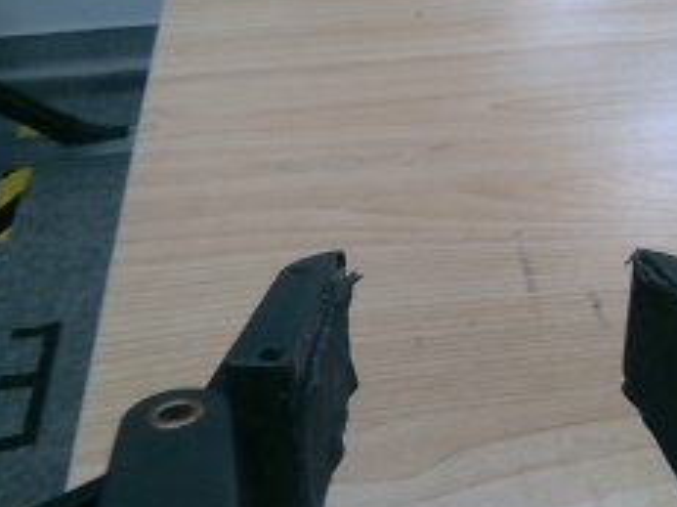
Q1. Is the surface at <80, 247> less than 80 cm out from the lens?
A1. No

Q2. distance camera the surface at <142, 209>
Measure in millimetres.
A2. 263 mm

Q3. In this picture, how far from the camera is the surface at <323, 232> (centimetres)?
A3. 24.7 cm

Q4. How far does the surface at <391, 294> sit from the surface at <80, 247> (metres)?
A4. 0.945 m

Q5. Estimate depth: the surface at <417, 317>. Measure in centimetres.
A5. 21.7 cm

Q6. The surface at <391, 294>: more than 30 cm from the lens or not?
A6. No

